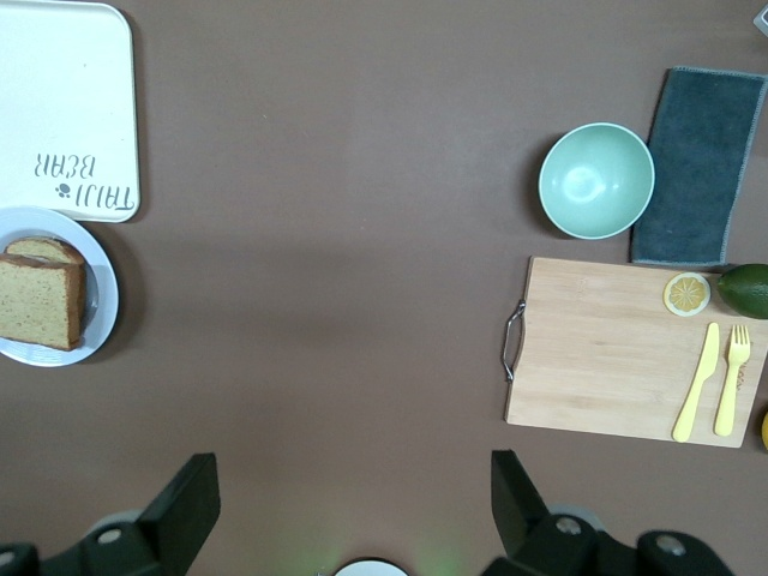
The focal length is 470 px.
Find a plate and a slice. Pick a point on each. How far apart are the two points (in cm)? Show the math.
Plate: at (19, 222), depth ≈ 59.7 cm
Slice: at (39, 291), depth ≈ 56.9 cm
Gap across the image ≈ 10.0 cm
Depth gap = 59.7 - 56.9 = 2.8 cm
Straight-line distance = sqrt(gap across the image^2 + depth gap^2) = sqrt(10.0^2 + 2.8^2) = 10.4 cm
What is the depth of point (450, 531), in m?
0.70
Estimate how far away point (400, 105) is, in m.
0.57
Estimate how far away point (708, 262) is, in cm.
60.0
